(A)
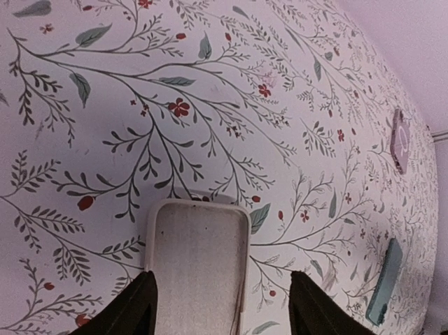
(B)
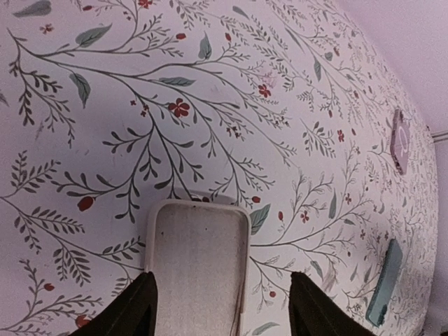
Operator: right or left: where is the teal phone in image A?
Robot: right
